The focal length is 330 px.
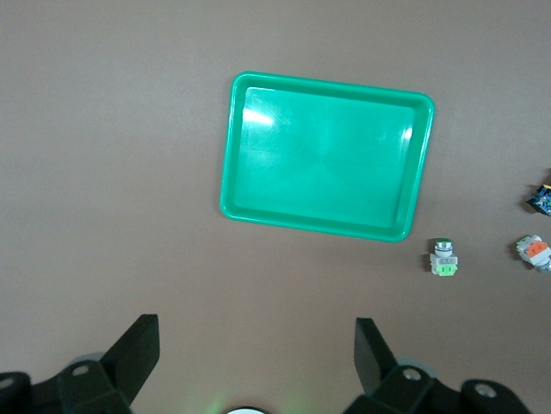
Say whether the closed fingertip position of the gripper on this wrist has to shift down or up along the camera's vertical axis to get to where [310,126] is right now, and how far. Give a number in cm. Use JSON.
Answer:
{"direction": "up", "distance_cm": 20.9}

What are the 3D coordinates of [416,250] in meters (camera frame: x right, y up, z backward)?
(0.254, -0.073, -0.612)

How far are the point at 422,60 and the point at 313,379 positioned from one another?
24.70 inches

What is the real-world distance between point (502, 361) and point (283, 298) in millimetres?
442

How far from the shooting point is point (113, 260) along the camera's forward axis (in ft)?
2.132

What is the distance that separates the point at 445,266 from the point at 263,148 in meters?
0.382

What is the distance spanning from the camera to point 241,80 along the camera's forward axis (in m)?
0.557

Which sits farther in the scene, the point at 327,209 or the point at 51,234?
the point at 51,234

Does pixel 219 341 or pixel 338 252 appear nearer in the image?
pixel 338 252

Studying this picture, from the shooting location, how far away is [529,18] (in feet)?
1.747

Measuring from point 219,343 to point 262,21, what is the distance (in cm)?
60.2

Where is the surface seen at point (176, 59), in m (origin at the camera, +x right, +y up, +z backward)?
(-0.177, 0.262, -0.574)

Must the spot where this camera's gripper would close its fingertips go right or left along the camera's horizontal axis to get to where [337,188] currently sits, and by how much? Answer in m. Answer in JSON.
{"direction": "right", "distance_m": 0.117}

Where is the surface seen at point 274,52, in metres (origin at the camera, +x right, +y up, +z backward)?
(-0.007, 0.268, -0.563)

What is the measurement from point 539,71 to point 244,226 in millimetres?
561

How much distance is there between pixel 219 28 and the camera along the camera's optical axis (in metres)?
0.561

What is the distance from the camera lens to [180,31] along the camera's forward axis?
565 millimetres

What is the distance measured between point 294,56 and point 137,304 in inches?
21.76

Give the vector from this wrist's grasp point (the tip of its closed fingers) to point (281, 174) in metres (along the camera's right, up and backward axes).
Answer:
(0.016, 0.127, -0.437)

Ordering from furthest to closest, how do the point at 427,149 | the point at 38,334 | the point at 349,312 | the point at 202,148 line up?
the point at 38,334 → the point at 349,312 → the point at 202,148 → the point at 427,149

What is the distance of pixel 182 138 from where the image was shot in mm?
599

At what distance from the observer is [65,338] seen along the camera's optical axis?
0.688m

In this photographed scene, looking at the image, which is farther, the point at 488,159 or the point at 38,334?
the point at 38,334

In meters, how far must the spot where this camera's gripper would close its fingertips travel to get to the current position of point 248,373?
0.584

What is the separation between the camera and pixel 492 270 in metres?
0.611

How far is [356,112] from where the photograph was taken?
572mm

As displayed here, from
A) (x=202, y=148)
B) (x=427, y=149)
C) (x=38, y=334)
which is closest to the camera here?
(x=427, y=149)
